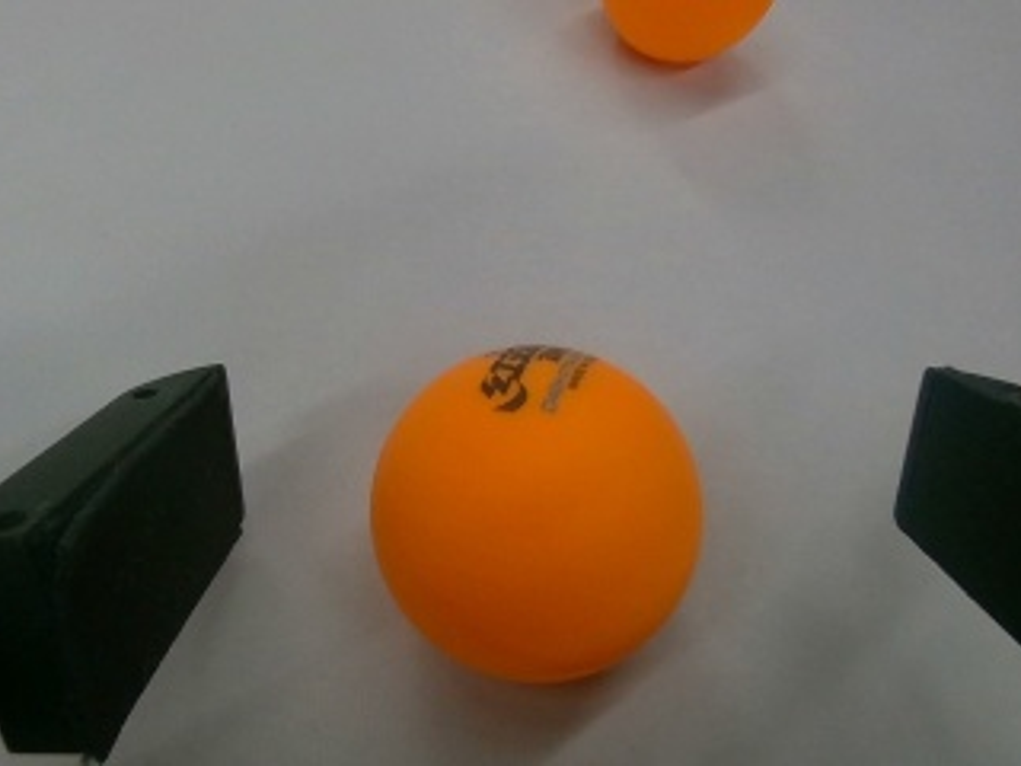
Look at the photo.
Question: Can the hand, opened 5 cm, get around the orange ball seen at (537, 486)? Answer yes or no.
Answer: yes

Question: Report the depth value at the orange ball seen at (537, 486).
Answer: 6.9 cm

